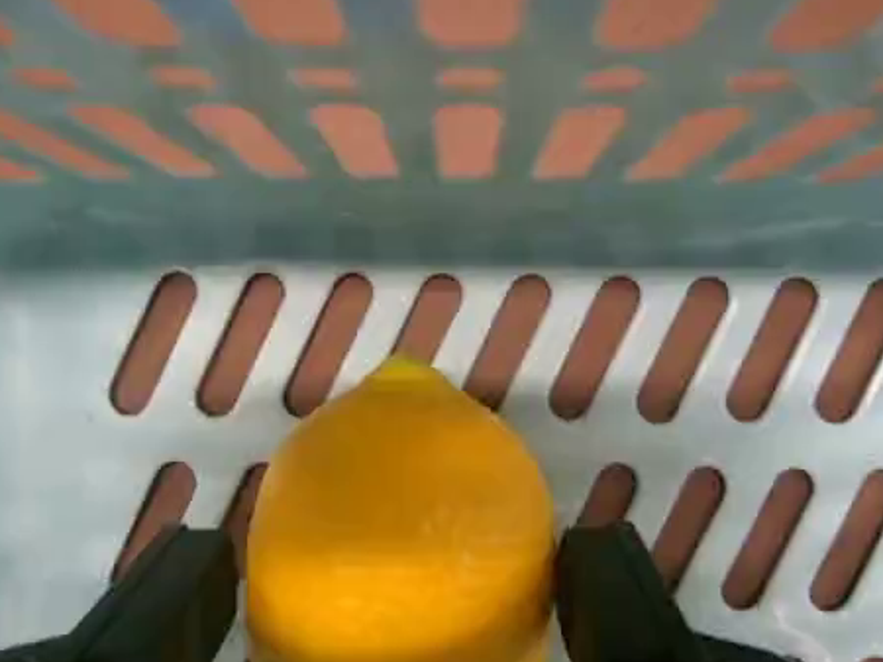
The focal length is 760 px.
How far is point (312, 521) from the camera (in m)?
0.13
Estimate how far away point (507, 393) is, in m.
0.19
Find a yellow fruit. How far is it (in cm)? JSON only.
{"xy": [401, 533], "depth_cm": 12.3}
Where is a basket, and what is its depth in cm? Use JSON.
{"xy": [664, 130], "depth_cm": 12.4}
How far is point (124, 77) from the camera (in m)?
0.10
